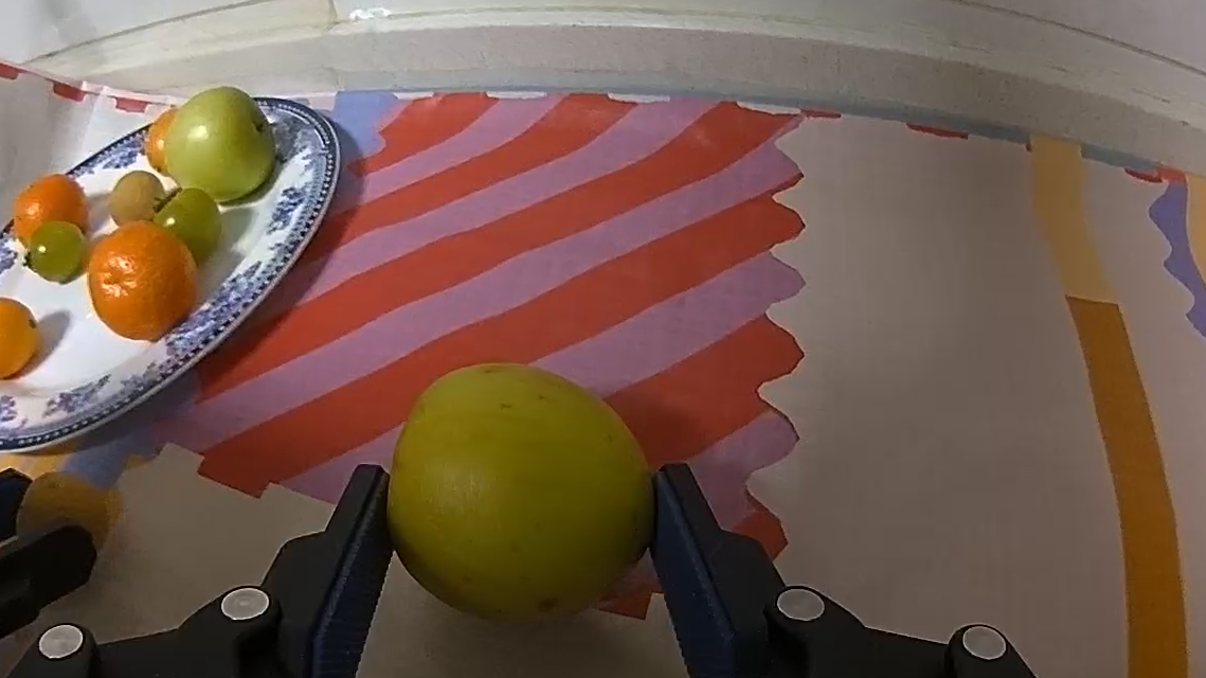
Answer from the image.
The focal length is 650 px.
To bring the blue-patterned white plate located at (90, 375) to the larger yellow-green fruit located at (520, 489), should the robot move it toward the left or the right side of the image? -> right
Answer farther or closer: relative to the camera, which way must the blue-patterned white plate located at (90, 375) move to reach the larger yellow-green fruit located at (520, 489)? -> closer
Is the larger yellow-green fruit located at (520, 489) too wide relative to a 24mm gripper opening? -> yes
